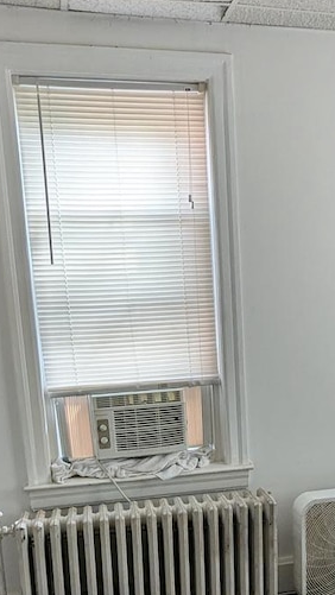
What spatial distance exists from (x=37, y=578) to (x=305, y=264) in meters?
1.82

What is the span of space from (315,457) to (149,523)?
2.99 ft

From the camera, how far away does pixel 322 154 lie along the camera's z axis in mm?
2793

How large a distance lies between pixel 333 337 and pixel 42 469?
148 centimetres

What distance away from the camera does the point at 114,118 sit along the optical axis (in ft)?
8.93

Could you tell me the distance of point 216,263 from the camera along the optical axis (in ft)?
8.86

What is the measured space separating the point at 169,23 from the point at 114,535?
2.15 metres

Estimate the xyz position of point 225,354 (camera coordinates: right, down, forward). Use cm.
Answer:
(27, 27, 269)

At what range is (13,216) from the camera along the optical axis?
2.60 m

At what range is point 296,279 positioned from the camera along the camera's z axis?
9.05ft

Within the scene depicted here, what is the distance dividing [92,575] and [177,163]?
5.93ft

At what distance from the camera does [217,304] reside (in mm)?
2693

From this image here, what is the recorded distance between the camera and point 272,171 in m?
2.75

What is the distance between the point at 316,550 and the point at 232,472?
535mm

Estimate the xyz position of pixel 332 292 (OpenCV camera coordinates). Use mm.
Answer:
(784, -12, 2785)

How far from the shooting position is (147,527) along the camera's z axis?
7.83 feet

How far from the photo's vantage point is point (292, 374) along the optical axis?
9.00 ft

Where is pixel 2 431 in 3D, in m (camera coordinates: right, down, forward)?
(-0.71, 0.59, 2.56)
